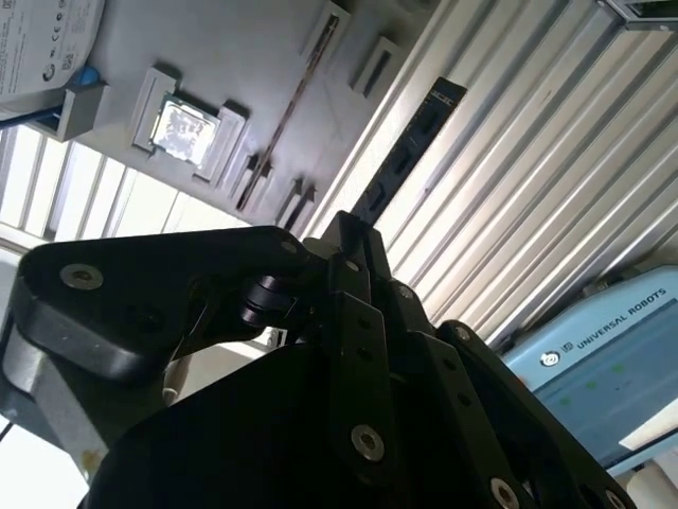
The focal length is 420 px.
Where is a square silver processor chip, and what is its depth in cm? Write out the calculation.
Position in the image: (184, 132)
Endpoints: (156, 119), (211, 143)
Size in the image = √((211 − 156)² + (143 − 119)²) = 60 px
Real size ≈ 3.7 cm
Distance = focal length × real size ÷ size in the image = 420 × 3.7 ÷ 60 = 25.9 cm
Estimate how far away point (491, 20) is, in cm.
26.3
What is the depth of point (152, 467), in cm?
5.4
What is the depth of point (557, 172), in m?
0.314
